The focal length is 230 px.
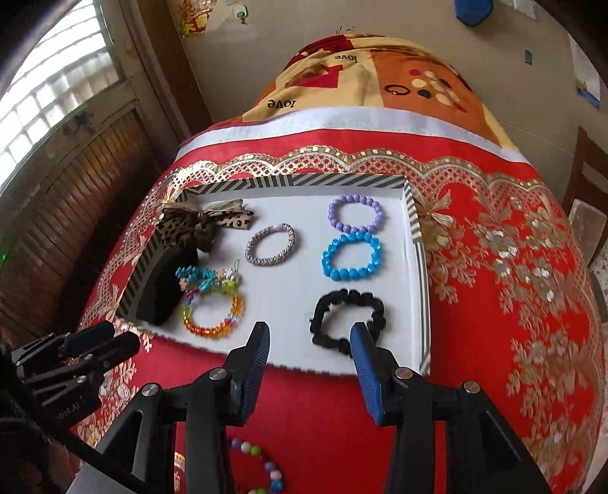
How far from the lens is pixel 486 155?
25.5 centimetres

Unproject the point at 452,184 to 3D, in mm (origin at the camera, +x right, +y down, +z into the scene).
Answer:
(203, -117, 264)

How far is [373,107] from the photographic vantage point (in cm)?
29.2

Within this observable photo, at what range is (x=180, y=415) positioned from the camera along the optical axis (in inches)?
2.33

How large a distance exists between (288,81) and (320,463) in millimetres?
624

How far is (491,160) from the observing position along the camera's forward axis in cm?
25.3

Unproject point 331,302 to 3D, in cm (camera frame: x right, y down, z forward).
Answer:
(2.2, 2.9, 20.6)

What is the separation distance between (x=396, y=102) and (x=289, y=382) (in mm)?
426

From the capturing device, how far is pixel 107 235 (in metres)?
0.419

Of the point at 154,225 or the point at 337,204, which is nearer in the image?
the point at 337,204

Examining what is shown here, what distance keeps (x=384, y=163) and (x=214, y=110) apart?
667 mm

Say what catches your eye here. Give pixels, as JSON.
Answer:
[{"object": "pastel bead bracelet", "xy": [262, 467]}, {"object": "black scrunchie", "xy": [348, 319]}]

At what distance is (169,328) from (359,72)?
53.9 cm

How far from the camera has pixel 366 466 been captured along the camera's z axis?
132 mm

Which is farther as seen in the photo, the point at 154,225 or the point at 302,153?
the point at 154,225

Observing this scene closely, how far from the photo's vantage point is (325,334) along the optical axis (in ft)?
0.654

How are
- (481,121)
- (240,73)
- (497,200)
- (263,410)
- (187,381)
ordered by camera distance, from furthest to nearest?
(240,73)
(481,121)
(497,200)
(187,381)
(263,410)

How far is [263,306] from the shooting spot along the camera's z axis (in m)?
0.227
